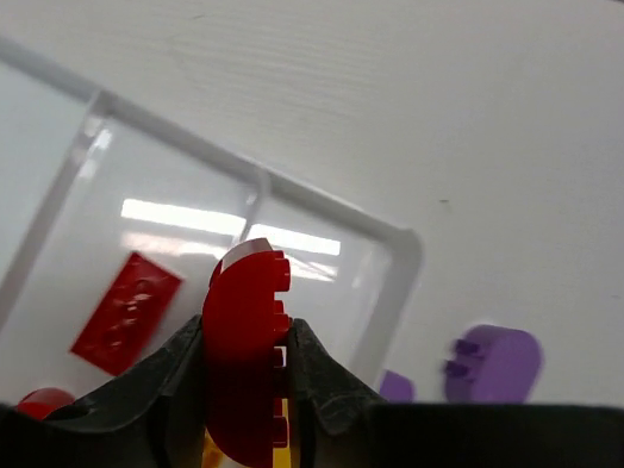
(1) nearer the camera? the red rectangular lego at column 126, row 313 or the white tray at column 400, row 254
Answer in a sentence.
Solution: Comparing the red rectangular lego at column 126, row 313 with the white tray at column 400, row 254, the nearer to the camera is the red rectangular lego.
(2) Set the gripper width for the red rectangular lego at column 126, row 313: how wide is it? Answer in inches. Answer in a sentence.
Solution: To fit around the red rectangular lego at column 126, row 313, the fingers should spread 1.3in.
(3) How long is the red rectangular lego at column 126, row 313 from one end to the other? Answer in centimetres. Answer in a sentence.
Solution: The true length of the red rectangular lego at column 126, row 313, not its pixel size, is 6.3cm.
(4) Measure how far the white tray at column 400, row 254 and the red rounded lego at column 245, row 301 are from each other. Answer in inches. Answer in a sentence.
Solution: From the white tray at column 400, row 254 to the red rounded lego at column 245, row 301 it is 7.6in.
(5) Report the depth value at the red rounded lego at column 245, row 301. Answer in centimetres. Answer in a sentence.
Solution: The z-distance from the camera to the red rounded lego at column 245, row 301 is 12.4cm.
